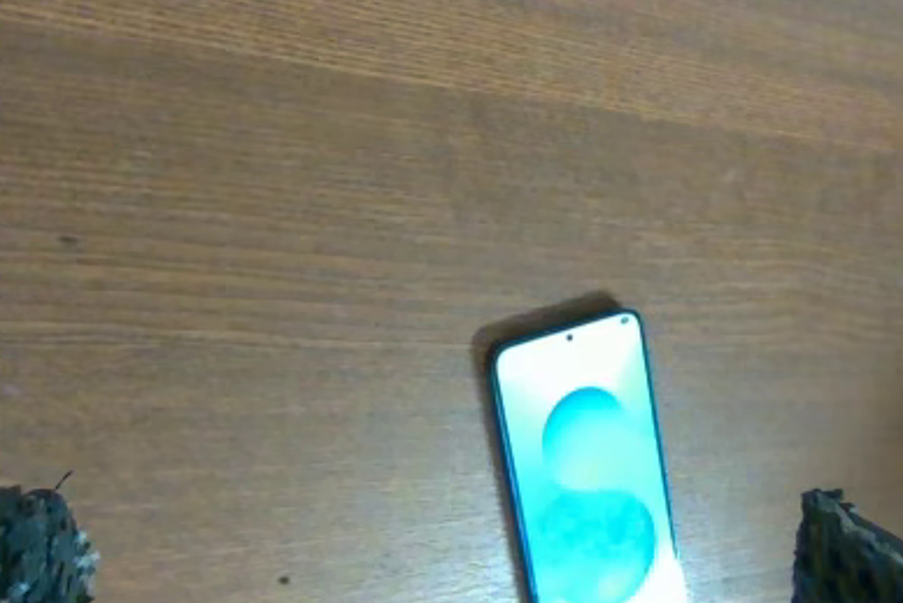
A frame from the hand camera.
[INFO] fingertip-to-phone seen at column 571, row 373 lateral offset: Right: 5.1 cm
